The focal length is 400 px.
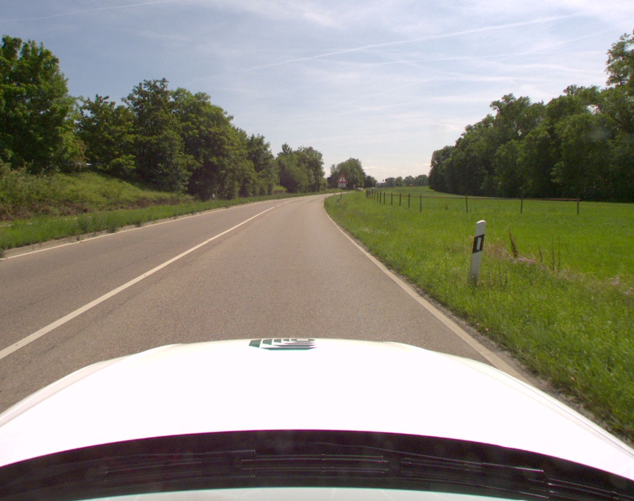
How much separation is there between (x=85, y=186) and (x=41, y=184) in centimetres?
739

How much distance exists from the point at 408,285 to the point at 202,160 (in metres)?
36.6

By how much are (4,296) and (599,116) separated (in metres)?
102

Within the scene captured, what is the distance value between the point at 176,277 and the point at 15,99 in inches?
895

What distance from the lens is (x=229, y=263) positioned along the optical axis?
26.4 ft

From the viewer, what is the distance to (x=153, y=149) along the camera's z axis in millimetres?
33546

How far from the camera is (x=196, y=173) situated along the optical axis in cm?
4314

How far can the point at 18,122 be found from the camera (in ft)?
66.3

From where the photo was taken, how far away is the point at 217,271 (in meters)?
7.25

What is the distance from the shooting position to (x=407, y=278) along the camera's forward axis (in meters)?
6.97

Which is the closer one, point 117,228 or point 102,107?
point 117,228

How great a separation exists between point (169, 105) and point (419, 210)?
26.1 meters

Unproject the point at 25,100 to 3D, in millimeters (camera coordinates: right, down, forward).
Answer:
(-18908, -9344, 22968)

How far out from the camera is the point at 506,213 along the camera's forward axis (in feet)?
86.4

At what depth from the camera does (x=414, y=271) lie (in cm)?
703

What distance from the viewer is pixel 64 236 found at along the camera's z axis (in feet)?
35.7

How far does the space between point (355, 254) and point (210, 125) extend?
37132mm

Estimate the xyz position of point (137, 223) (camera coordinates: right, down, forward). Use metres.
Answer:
(-7.32, -1.04, 15.62)

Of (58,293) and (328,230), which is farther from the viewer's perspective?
(328,230)

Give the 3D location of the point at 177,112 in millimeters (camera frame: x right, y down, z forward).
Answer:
(-15557, -14910, 41179)

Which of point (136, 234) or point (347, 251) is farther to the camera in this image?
point (136, 234)

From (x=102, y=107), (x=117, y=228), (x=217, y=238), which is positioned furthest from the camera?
(x=102, y=107)

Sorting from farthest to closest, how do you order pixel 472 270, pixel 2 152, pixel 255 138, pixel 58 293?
pixel 255 138
pixel 2 152
pixel 472 270
pixel 58 293
